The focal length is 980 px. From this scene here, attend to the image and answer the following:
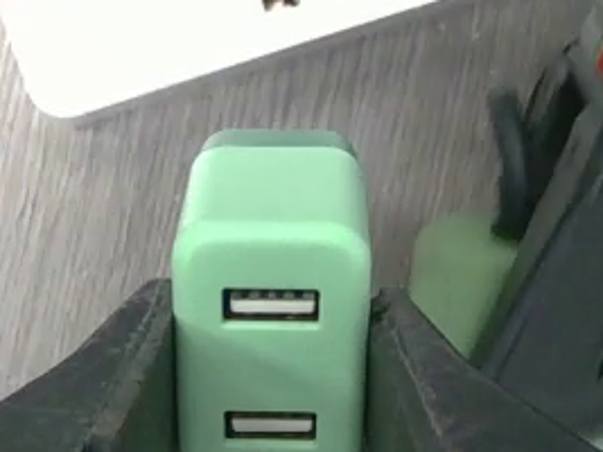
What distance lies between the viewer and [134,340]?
118 mm

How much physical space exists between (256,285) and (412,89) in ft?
0.578

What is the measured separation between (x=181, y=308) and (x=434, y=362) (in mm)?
35

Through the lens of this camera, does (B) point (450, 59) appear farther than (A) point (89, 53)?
Yes

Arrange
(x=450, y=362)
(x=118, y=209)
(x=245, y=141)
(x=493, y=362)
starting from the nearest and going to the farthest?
1. (x=450, y=362)
2. (x=245, y=141)
3. (x=493, y=362)
4. (x=118, y=209)

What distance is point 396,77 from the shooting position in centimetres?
28.8

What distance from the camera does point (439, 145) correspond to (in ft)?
0.955

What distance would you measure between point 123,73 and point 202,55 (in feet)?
0.067

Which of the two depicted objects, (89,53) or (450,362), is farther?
(89,53)

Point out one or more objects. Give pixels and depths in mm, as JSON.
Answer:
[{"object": "plug", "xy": [269, 247], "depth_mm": 122}, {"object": "grey bench", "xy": [1, 222], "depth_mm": 269}]

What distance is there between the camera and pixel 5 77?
26.8 cm

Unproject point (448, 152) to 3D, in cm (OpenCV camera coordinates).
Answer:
(4.4, -2.2, 29.2)

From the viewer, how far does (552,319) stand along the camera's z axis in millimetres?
185

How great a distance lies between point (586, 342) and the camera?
0.186 metres

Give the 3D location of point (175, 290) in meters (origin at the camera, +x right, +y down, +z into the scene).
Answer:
(-0.016, 0.008, 0.126)

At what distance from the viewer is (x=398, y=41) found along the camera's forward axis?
0.288 metres

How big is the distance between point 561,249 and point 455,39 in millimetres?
127

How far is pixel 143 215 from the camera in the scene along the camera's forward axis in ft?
0.904
